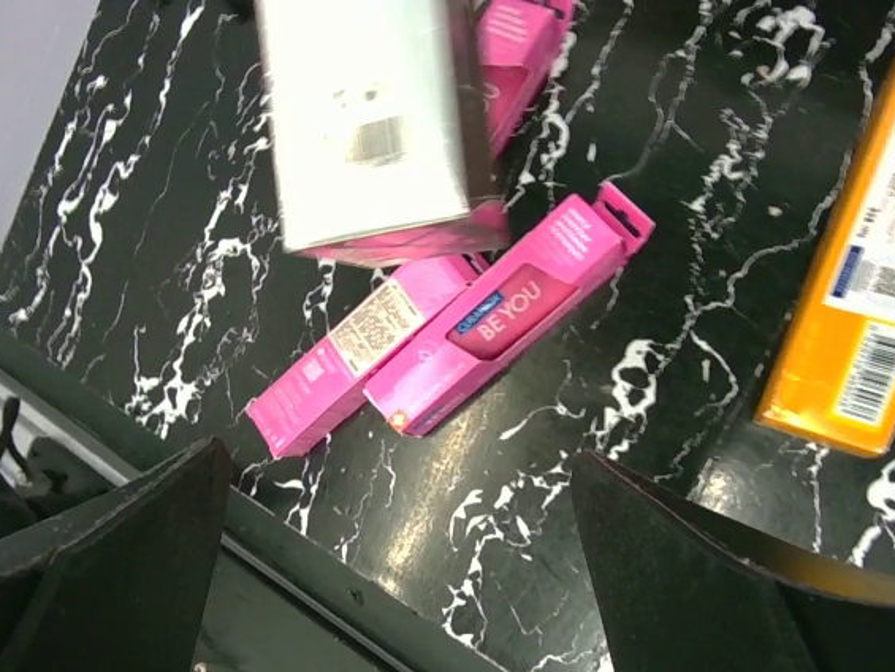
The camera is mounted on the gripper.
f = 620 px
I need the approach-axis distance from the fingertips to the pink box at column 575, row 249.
around 184 mm
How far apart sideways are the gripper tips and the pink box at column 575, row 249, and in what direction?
right by 95 mm
